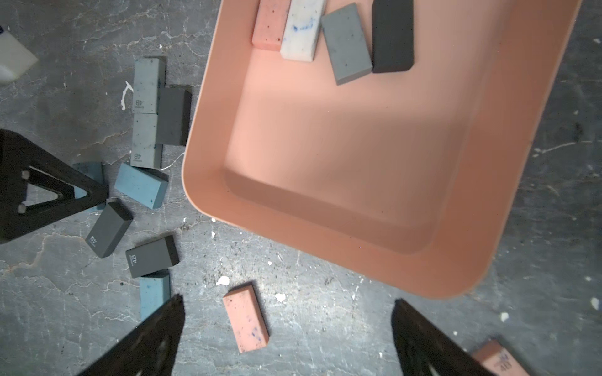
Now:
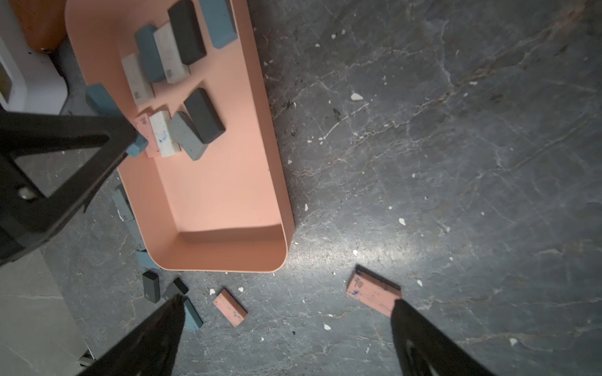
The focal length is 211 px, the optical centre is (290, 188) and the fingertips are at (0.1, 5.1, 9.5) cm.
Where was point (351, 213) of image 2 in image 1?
[528, 263]
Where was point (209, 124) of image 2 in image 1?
[399, 48]
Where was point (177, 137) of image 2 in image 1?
[332, 36]
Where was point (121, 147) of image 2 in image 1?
out of view
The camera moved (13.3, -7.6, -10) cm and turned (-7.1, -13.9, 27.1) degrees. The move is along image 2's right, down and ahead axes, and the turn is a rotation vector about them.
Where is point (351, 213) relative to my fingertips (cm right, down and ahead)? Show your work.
In image 1: (528, 263)
Lens distortion: small
With the camera's turn undone = (528, 263) rotated by (7.1, 13.9, -27.1) degrees = (698, 81)
Shift in x = 698 - 351 = 347 px
Pixels from centre = 698 - 290 = 408 px
Depth = (focal length * move right - pixels from centre * move ahead) / shift = (211 * 13.3 - 408 * (-10)) / 347 = (2806.3 - (-4080)) / 347 = 6886.3 / 347 = 19.8 cm
Right of the camera: about 5.8 cm
Down from the camera: about 2.2 cm
Offset = (right, down, depth) - fingertips = (5.8, 2.2, 19.8) - (0.1, 5.1, 9.5) = (5.7, -2.9, 10.3) cm
Would the fingertips close on that exact spot? no
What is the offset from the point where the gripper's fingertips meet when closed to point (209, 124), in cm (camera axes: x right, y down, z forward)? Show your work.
In image 1: (399, 48)
Lens distortion: small
With the camera's turn undone = (399, 48) rotated by (7.1, 13.9, -27.1) degrees = (381, -75)
Shift in y = -75 - 124 = -199 px
Pixels from centre = -75 - 188 = -263 px
Depth = (focal length * move down - pixels from centre * move ahead) / shift = (211 * (-7.6) - (-263) * (-10)) / (-199) = (-1603.6 - 2630) / (-199) = -4233.6 / (-199) = 21.3 cm
Right of the camera: about -8.2 cm
Down from the camera: about -6.0 cm
Offset = (right, down, depth) - fingertips = (-8.2, -6.0, 21.3) - (0.1, 5.1, 9.5) = (-8.3, -11.1, 11.8) cm
Would the fingertips close on that exact spot? no
